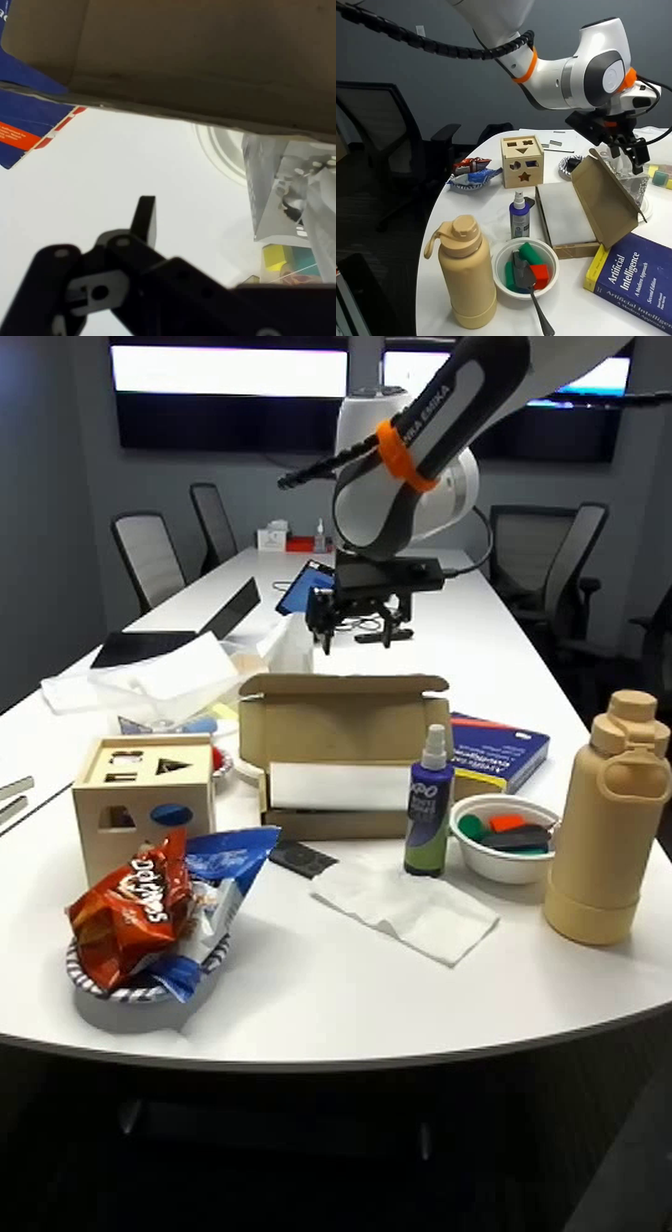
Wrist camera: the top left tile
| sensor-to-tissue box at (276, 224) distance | 10.2 inches. |
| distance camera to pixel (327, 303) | 3.5 inches. |
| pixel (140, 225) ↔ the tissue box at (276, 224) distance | 6.3 inches. |
